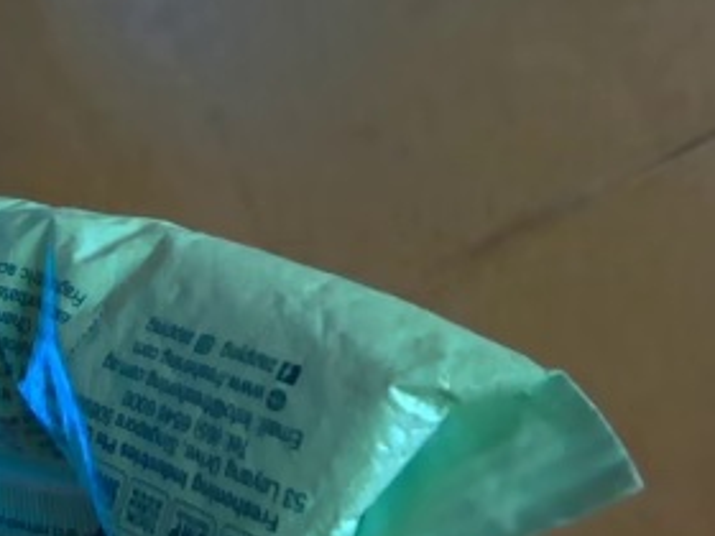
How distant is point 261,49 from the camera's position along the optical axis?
204 mm

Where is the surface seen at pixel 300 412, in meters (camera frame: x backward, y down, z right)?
(-0.075, 0.013, -0.005)

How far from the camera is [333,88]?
0.687ft

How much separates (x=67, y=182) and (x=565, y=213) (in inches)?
5.24

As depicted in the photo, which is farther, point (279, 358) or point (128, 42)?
point (128, 42)

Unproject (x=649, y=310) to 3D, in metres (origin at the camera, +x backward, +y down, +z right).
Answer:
(-0.244, 0.011, 0.079)

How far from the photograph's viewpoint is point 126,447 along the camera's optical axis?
0.077 metres

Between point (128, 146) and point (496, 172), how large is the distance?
9.6 cm

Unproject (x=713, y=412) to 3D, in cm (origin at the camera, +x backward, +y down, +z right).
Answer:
(-26.2, 4.2, 10.2)

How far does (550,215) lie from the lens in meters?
0.229

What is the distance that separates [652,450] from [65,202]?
19.0 centimetres

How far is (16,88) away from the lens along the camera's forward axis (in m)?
0.205

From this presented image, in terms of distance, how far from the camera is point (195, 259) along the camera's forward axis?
8.4 cm

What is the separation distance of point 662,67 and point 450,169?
0.054m

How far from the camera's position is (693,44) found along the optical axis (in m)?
0.209

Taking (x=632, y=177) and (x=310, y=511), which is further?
(x=632, y=177)

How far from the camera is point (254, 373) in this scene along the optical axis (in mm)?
77

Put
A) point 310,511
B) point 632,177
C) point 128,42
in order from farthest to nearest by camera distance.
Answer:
point 632,177 → point 128,42 → point 310,511

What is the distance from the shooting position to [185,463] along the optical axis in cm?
7.5

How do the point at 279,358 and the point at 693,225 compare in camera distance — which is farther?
the point at 693,225

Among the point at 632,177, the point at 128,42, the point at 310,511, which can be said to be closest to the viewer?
the point at 310,511

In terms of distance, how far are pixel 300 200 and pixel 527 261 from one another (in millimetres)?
64

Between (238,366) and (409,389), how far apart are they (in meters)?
0.016
